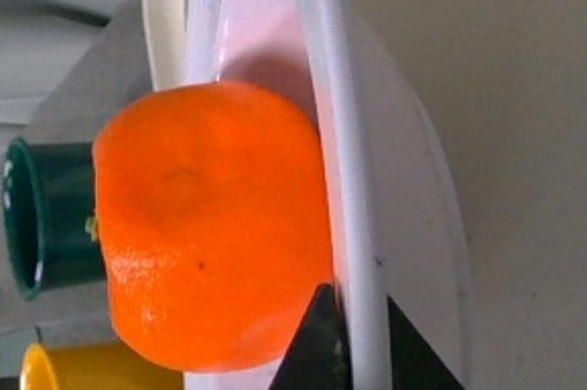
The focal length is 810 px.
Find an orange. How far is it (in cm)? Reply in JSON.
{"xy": [208, 171], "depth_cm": 15.1}
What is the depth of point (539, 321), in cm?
18.4
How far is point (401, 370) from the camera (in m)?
0.08
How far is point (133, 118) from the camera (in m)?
0.16
